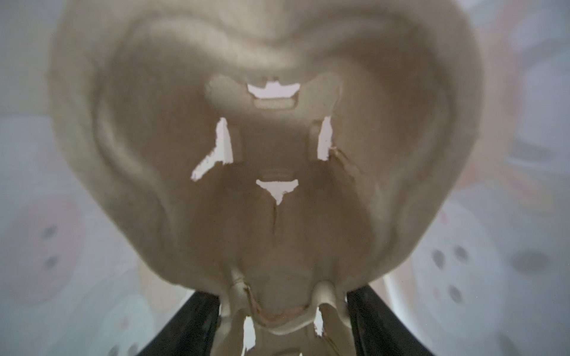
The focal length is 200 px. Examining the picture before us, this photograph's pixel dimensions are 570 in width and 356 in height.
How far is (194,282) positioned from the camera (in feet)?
0.241

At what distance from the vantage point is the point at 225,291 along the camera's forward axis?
0.252 ft

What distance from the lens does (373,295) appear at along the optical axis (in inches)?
3.04

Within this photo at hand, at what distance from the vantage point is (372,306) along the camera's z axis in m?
0.072

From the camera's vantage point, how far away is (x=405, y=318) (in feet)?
0.783

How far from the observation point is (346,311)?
76mm

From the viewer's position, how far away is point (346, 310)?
0.251 feet
